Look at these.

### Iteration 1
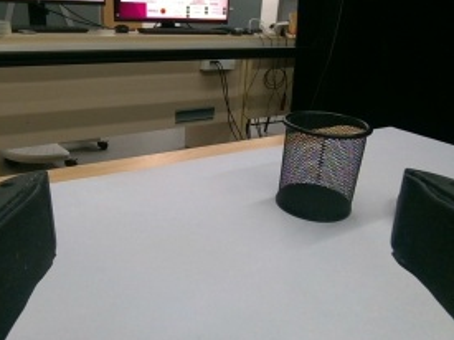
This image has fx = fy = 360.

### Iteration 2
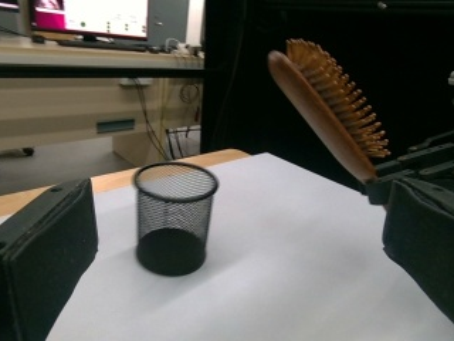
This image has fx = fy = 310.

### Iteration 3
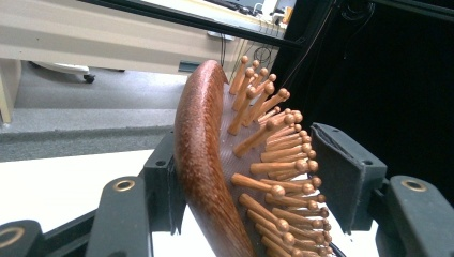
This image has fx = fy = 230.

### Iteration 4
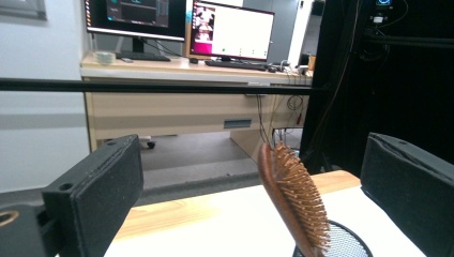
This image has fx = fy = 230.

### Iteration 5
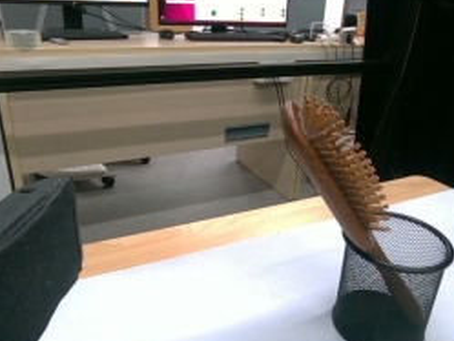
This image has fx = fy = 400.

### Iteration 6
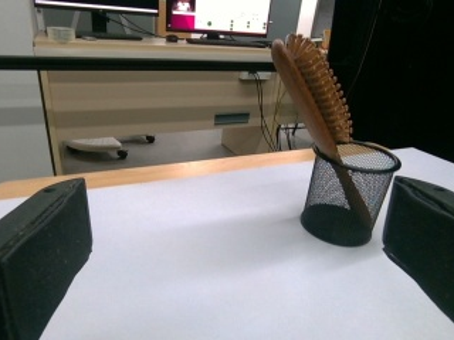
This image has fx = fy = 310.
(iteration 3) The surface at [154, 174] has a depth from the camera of 7.6 cm.
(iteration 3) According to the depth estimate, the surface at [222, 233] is 6.3 cm from the camera.
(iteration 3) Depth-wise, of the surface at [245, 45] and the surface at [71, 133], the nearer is the surface at [71, 133].
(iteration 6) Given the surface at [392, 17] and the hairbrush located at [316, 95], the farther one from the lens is the surface at [392, 17].
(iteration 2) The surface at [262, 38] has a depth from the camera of 154.2 cm.
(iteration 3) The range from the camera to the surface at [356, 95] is 127.2 cm.
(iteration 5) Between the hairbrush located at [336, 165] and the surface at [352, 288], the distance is 12.3 cm.
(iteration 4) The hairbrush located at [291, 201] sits 21.9 cm from the camera.
